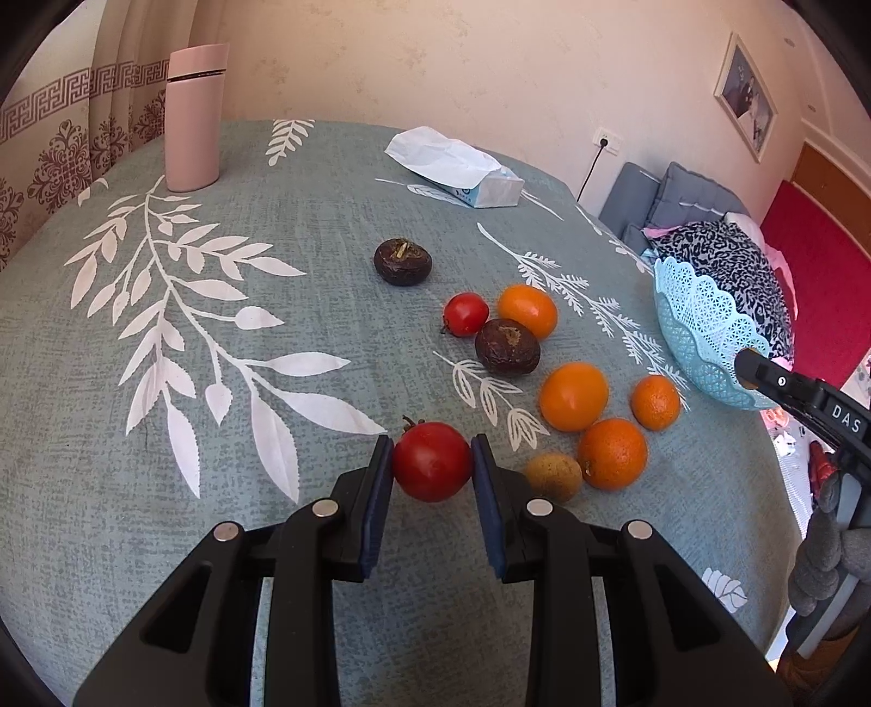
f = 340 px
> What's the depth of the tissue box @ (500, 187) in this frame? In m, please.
0.356 meters
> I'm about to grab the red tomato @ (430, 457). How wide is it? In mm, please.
26 millimeters
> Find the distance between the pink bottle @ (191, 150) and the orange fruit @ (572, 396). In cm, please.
39.2 centimeters
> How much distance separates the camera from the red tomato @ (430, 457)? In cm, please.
10.0 centimeters
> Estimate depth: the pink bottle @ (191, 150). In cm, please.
22.2 centimeters
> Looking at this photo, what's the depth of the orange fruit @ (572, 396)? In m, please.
0.163 meters
